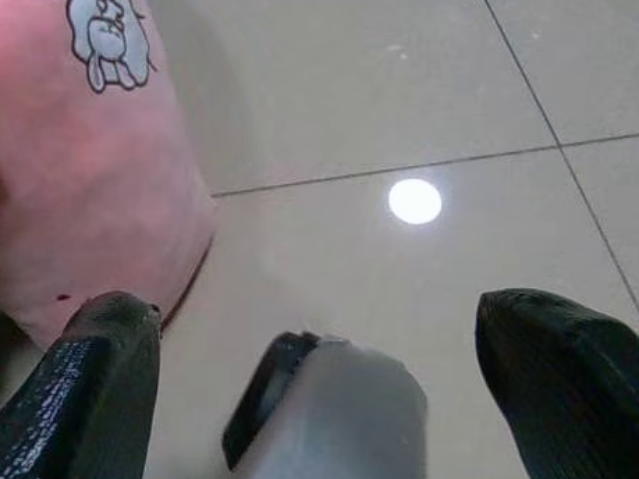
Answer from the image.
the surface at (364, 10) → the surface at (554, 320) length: 79.4 centimetres
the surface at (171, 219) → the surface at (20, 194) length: 14.9 centimetres
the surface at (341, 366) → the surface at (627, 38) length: 79.7 centimetres
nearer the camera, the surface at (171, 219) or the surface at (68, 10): the surface at (68, 10)
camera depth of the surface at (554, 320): 8.1 centimetres
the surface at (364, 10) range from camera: 80.3 centimetres
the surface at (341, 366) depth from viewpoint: 20.3 centimetres
